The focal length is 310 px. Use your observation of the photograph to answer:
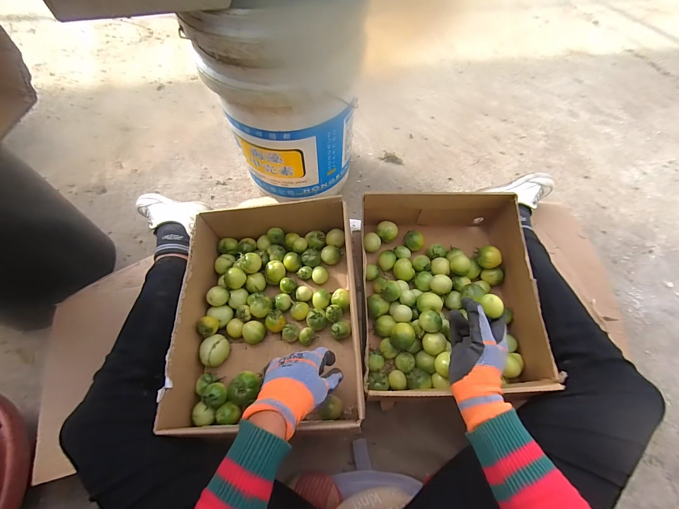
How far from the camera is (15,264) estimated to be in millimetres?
538

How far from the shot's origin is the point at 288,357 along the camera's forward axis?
403mm

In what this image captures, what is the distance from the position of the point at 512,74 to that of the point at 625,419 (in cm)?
113.2

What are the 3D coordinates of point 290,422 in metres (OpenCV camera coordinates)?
(-0.052, 0.178, 0.324)

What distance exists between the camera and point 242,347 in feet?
1.77

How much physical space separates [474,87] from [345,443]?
112.9cm

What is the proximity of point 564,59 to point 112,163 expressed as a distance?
155.5 cm

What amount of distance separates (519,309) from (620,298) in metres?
0.38

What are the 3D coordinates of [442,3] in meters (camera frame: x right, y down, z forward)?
(0.486, -1.187, 1.454)

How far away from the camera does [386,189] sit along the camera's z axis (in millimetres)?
834

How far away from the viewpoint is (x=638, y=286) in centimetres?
70.0

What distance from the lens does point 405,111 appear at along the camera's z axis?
996 mm

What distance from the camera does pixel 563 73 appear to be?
3.562 feet

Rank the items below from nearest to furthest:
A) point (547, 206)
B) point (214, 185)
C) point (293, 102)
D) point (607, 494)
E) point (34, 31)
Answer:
point (607, 494), point (293, 102), point (547, 206), point (214, 185), point (34, 31)

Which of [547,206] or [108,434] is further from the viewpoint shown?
[547,206]

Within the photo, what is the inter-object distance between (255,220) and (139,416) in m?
0.35

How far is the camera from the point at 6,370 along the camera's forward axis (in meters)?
0.60

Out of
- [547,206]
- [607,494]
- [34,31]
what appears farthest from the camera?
[34,31]

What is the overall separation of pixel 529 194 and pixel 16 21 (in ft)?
6.45

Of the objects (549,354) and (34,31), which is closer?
(549,354)

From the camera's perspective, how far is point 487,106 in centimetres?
100.7

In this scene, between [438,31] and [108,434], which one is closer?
[108,434]

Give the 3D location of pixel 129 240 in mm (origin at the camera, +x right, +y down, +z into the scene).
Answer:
(-519, -35, 759)
